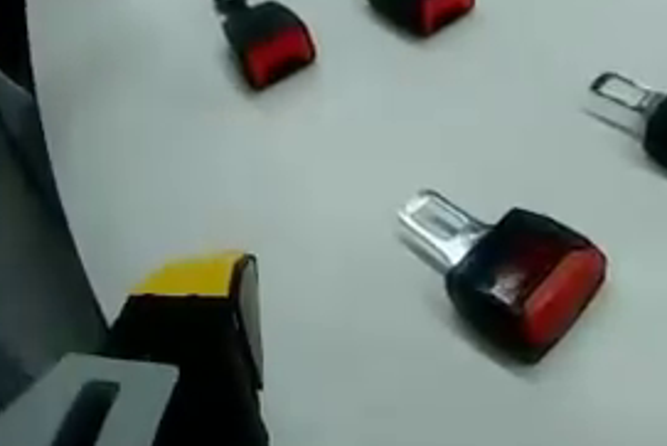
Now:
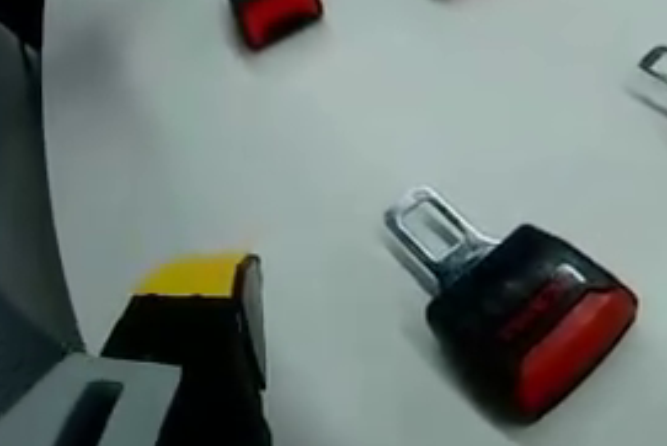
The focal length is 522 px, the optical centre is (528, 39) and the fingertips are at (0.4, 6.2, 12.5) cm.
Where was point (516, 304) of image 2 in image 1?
[514, 268]
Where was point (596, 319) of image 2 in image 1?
[579, 273]
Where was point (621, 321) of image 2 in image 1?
[597, 274]
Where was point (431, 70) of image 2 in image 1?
[417, 101]
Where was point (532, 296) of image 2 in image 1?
[527, 261]
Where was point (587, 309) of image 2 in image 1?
[570, 266]
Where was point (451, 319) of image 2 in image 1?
[464, 285]
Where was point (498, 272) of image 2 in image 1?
[497, 245]
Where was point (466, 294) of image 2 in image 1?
[473, 265]
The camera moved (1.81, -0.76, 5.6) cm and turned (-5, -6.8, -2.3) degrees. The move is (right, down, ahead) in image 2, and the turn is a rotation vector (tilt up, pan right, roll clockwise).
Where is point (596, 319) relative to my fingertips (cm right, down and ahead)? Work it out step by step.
In image 1: (579, 273)
Lens distortion: too large to triangulate
Depth by eye ≈ 13.1 cm
Right of the camera ≈ 1.9 cm
Down from the camera ≈ 7.9 cm
Offset = (right, down, depth) - fingertips = (1.9, 7.9, 13.1) - (0.4, 6.2, 12.5) = (1.5, 1.7, 0.6) cm
If I closed now, would that point be between the fingertips? maybe
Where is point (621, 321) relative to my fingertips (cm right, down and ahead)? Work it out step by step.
In image 1: (597, 274)
Lens distortion: too large to triangulate
Depth by eye ≈ 13.7 cm
Right of the camera ≈ 2.8 cm
Down from the camera ≈ 8.4 cm
Offset = (right, down, depth) - fingertips = (2.8, 8.4, 13.7) - (0.4, 6.2, 12.5) = (2.4, 2.2, 1.2) cm
If I closed now, would that point be between the fingertips? no
